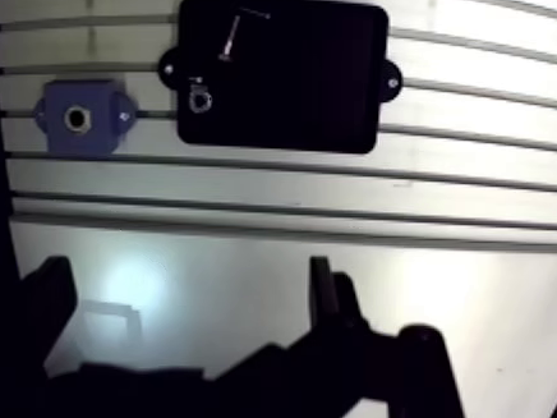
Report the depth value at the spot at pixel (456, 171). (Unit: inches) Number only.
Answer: 20.2
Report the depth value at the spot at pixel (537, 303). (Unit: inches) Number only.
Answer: 22.4
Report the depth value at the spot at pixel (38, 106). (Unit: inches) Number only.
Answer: 18.9
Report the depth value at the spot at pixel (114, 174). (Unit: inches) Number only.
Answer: 20.6
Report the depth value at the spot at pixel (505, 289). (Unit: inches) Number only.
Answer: 22.1
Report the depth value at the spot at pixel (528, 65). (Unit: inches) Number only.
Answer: 18.1
